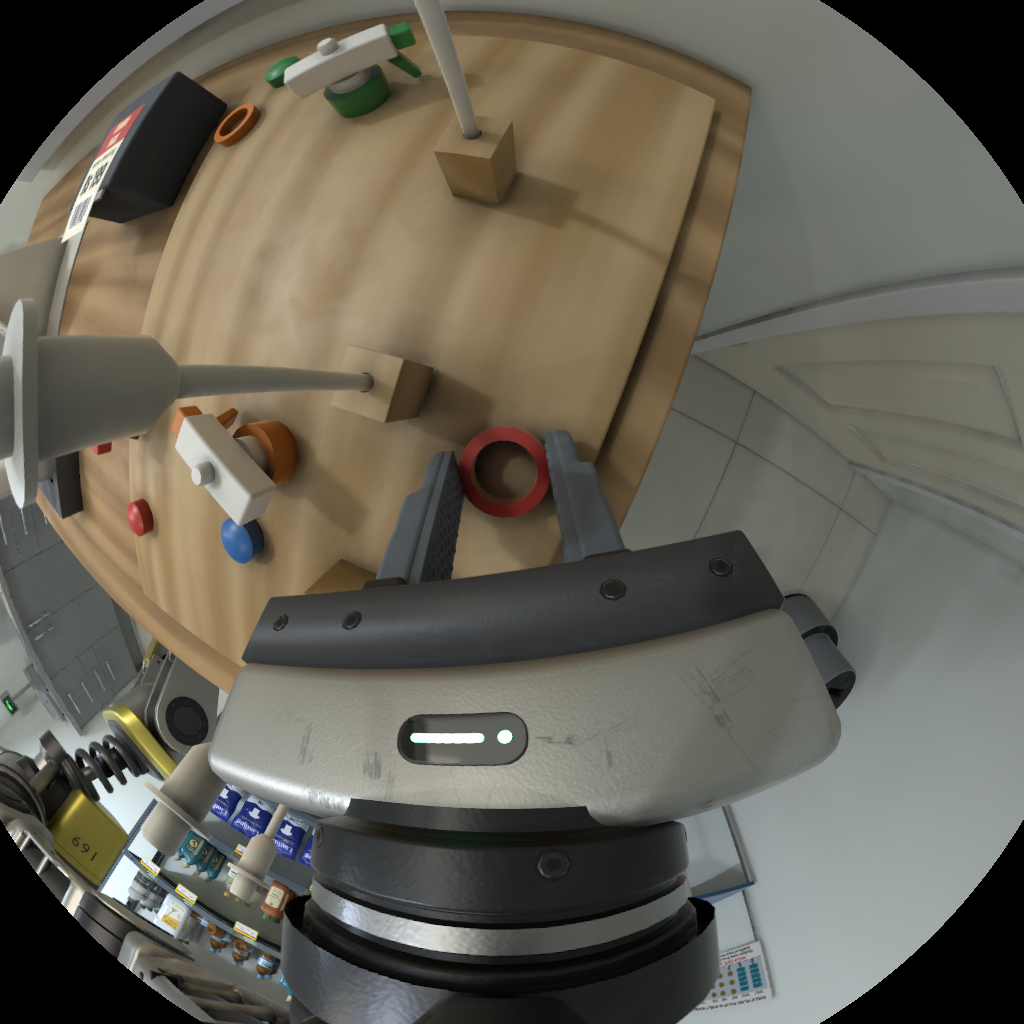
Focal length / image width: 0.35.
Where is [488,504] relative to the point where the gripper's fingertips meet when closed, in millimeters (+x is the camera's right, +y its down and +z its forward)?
(-6, 19, 0)

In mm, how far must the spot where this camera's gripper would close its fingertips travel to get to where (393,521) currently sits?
65

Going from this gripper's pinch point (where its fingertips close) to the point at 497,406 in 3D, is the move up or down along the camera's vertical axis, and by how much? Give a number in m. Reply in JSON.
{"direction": "up", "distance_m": 0.025}

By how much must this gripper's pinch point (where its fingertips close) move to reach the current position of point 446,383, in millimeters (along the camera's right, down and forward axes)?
(-25, -36, 1)

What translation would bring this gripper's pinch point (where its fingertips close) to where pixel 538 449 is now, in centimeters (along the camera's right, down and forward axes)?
(1.4, -0.3, -0.8)

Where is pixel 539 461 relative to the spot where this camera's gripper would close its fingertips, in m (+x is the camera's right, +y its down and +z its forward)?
(0.015, 0.001, -0.007)

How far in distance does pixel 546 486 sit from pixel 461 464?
0.04 m

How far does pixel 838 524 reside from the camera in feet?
3.23

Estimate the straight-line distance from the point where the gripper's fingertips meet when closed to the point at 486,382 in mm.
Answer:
36

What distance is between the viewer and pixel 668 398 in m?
0.16

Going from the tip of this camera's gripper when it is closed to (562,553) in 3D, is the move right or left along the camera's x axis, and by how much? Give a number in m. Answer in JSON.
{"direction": "right", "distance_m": 0.030}

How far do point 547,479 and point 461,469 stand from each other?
0.04 metres

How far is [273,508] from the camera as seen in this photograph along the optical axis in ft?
0.58

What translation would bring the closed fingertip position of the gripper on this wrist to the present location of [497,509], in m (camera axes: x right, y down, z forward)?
(-0.002, 0.021, 0.000)

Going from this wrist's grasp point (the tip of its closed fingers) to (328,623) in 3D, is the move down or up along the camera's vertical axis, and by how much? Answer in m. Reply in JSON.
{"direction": "down", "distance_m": 0.045}

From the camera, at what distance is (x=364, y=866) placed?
24mm

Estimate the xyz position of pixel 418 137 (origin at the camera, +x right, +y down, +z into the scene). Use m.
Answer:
(-0.049, -0.195, 0.110)

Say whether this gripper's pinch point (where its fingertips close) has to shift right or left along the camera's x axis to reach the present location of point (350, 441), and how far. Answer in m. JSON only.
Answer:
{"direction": "left", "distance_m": 0.075}

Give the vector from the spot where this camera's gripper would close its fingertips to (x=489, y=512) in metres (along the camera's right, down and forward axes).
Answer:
(-0.006, 0.022, 0.001)

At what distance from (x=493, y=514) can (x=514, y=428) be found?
37 millimetres
